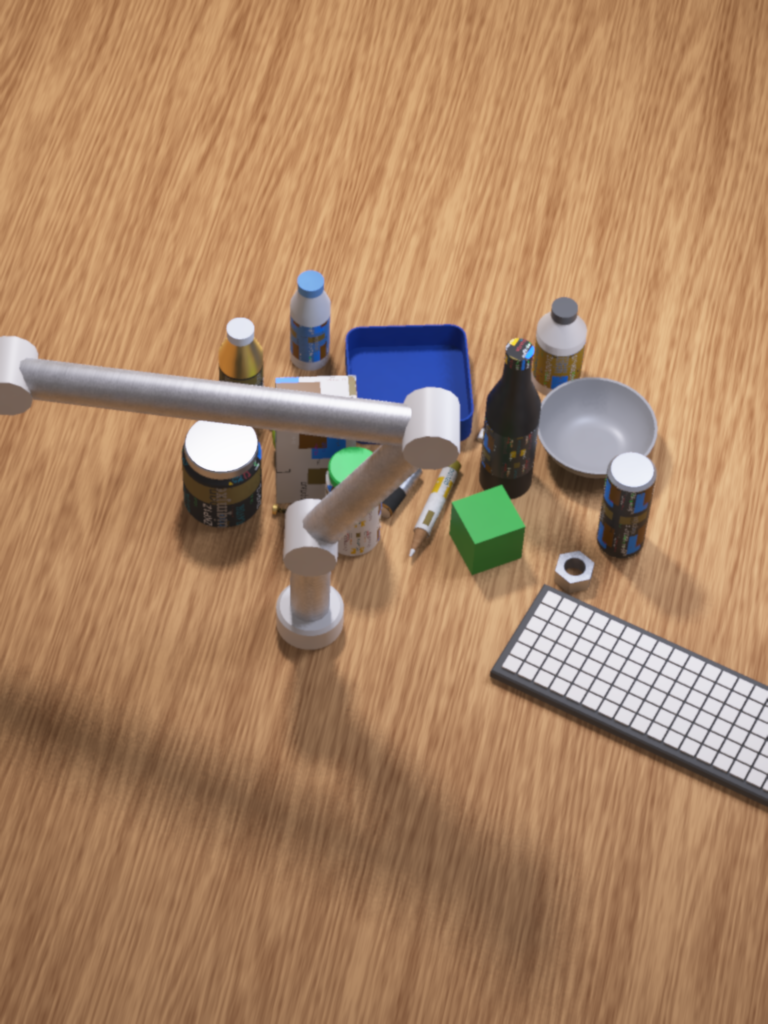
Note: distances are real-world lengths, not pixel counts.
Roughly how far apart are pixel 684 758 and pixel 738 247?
2.390 feet

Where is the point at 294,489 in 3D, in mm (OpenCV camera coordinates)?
(-99, -25, 3100)

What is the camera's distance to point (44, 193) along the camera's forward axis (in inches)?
132.97

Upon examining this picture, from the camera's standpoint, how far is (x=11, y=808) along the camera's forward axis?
2.886m

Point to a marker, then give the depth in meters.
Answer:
(434, 504), 3.104 meters

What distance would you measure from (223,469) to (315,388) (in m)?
0.134

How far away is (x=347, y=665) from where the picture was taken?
300.0 centimetres

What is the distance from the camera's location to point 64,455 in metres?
3.150

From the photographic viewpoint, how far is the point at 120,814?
288.5 centimetres

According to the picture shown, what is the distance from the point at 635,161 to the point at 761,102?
0.194 meters

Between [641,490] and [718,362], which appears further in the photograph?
[718,362]

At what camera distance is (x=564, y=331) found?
3.139m

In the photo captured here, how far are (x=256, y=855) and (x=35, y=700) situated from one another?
29.9cm

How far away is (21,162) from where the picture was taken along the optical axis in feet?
11.173

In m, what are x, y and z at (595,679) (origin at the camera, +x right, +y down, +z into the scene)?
(0.225, 0.178, 2.982)

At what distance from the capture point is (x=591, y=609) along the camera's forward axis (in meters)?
3.034

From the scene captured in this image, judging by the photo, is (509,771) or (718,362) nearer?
(509,771)
